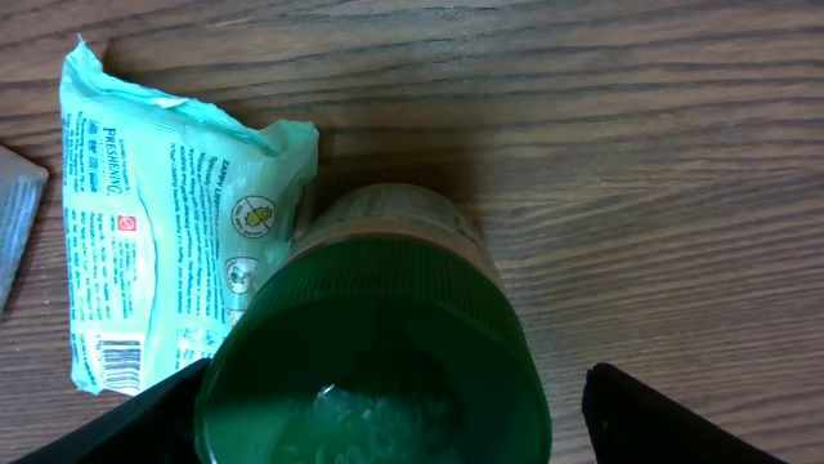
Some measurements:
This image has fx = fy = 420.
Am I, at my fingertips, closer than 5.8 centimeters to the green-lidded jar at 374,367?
yes

